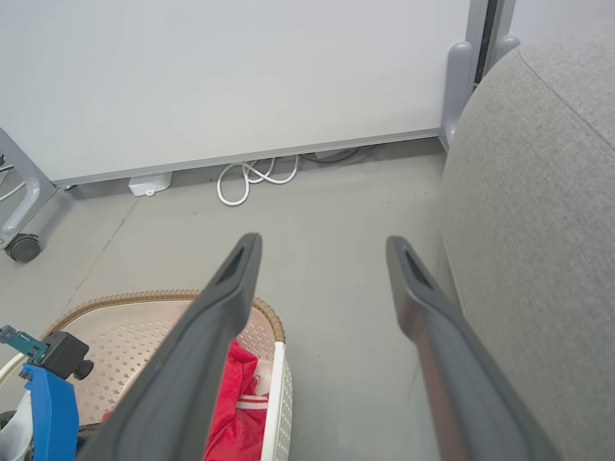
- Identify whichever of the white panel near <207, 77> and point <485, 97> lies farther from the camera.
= white panel near <207, 77>
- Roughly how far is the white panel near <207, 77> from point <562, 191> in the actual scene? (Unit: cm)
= 58.6
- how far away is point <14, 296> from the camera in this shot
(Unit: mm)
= 649
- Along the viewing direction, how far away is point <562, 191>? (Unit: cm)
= 16.9
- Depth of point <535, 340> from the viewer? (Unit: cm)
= 17.9
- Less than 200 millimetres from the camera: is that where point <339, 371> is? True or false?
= False
